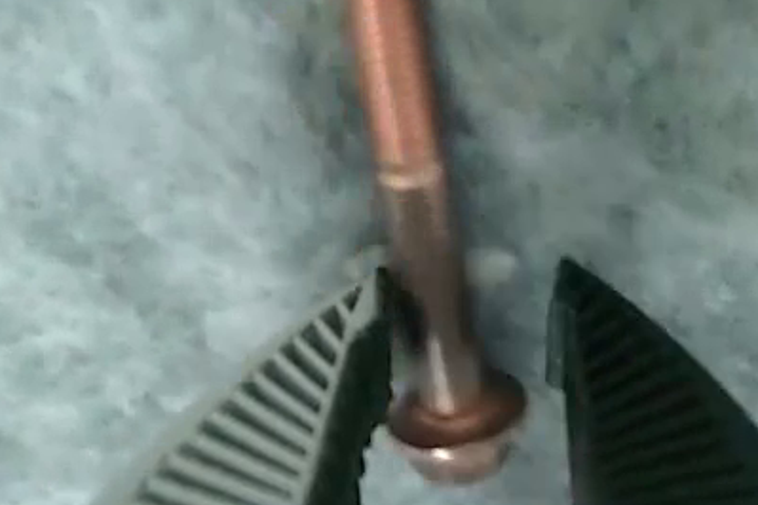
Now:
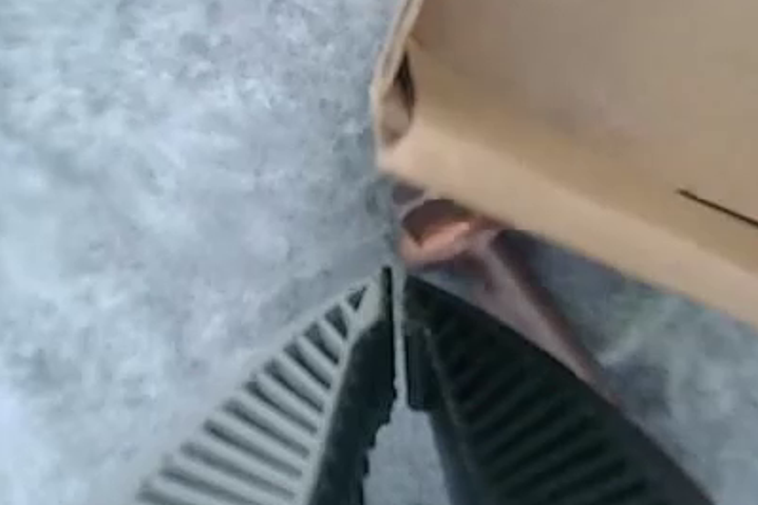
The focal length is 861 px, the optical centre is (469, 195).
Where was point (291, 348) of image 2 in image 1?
on the gripper
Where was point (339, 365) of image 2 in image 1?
on the gripper
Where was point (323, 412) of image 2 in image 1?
on the gripper
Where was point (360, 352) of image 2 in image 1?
on the gripper
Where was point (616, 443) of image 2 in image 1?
on the gripper
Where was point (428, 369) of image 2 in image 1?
on the gripper
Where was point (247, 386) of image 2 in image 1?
on the gripper
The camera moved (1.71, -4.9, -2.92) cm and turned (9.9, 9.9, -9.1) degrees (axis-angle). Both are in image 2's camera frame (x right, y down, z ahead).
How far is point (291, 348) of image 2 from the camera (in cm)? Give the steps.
Match in image 1: it moves with the camera, so can't triangulate
Depth ≈ 11.2 cm
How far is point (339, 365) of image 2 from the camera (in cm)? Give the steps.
Match in image 1: it moves with the camera, so can't triangulate
Depth ≈ 10.8 cm
